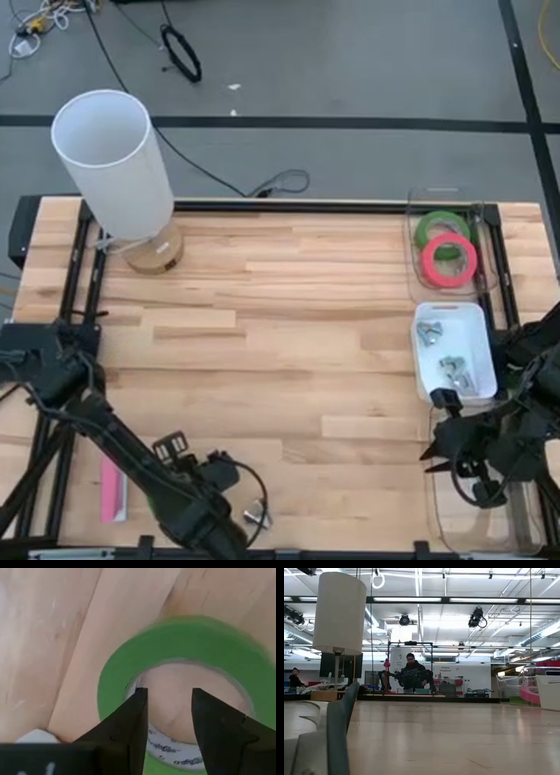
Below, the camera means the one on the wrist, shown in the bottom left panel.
* **hand move to the green tape at (205, 647):** right by 2 cm, up by 2 cm and forward by 2 cm
